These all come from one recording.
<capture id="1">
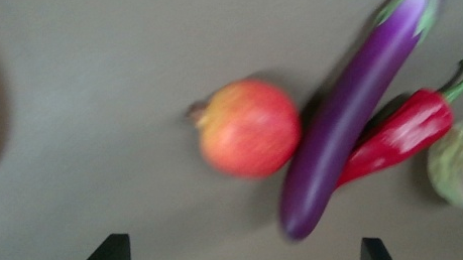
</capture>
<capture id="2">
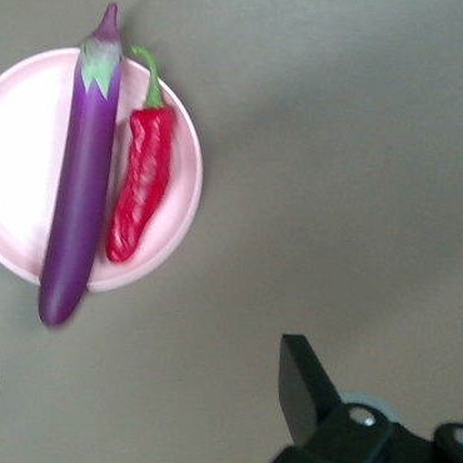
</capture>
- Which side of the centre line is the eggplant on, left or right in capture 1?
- Right
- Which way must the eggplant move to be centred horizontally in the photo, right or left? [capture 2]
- Right
